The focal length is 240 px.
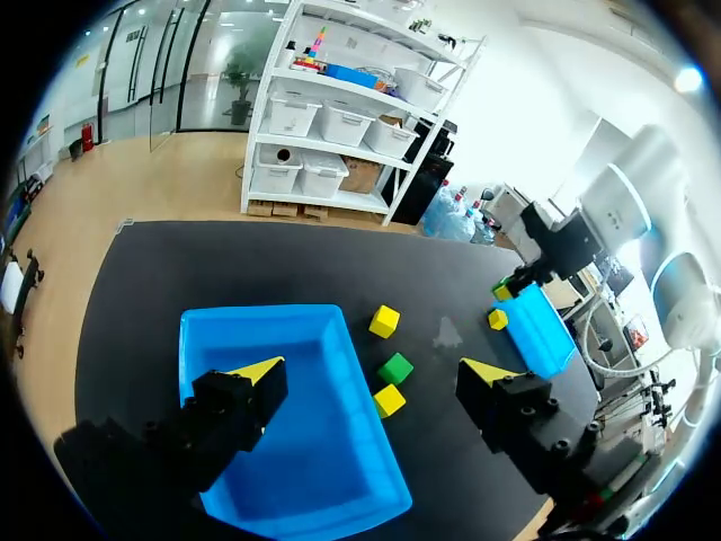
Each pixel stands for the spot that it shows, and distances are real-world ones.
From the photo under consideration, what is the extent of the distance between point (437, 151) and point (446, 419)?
1.81 meters

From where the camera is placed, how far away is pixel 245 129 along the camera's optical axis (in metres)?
2.15

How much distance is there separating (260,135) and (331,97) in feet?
2.23

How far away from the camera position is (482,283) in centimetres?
55.0

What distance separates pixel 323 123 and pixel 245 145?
4.597ft

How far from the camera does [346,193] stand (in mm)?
1701

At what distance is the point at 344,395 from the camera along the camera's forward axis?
0.776 ft

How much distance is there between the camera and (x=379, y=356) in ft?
1.02

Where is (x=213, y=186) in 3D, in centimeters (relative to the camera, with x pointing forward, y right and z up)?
(142.5, -120.2, 67.8)

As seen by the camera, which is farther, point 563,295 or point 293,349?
point 563,295

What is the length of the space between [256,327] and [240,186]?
175.4 centimetres

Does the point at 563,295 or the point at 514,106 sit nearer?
the point at 563,295

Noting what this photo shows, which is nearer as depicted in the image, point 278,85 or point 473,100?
point 278,85

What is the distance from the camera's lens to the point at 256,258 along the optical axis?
0.34 metres

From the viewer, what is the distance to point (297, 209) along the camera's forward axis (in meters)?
1.59

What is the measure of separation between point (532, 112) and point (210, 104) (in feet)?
12.24

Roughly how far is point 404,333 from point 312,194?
1.36 metres

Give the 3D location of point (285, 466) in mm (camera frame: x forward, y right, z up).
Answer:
(174, -88, -197)

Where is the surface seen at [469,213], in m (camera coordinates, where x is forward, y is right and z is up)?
(1.749, 0.787, 0.497)

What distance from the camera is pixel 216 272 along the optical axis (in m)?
0.29

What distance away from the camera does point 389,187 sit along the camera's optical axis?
1835 mm

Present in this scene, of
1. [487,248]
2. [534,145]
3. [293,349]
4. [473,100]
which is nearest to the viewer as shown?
[293,349]

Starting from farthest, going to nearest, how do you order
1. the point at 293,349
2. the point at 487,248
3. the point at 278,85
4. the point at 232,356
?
the point at 278,85 → the point at 487,248 → the point at 293,349 → the point at 232,356
